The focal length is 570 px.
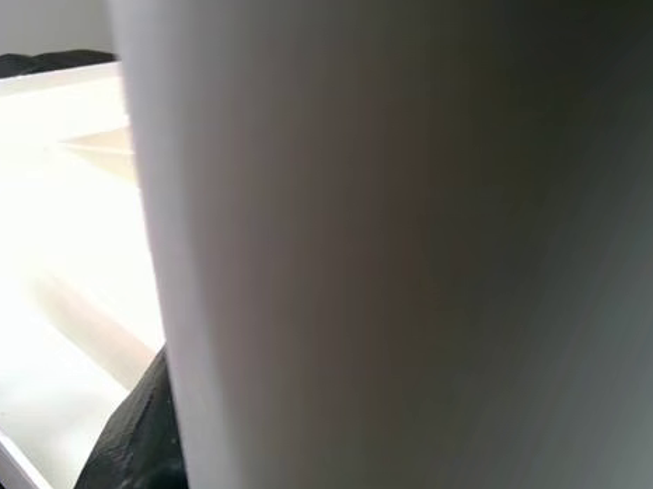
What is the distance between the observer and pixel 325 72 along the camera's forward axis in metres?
0.045

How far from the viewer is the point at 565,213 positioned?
4.5 cm

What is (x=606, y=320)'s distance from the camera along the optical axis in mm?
50

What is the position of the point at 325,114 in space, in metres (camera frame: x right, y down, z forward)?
(0.000, -0.011, 0.046)

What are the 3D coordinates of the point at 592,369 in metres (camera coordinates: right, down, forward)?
(0.025, 0.012, 0.052)

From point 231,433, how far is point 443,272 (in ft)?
0.100

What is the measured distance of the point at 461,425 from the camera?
5.4 centimetres

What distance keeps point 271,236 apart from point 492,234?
19mm

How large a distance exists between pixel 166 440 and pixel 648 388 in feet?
0.169

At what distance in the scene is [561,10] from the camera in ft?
0.129

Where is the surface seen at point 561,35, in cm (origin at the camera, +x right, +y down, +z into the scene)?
(1.7, -1.5, 4.0)

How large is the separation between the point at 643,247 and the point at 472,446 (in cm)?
2.4

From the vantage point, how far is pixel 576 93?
41 mm

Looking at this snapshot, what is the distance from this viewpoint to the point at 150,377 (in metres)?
0.071

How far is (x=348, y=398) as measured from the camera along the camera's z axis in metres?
0.054

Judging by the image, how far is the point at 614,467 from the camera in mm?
58
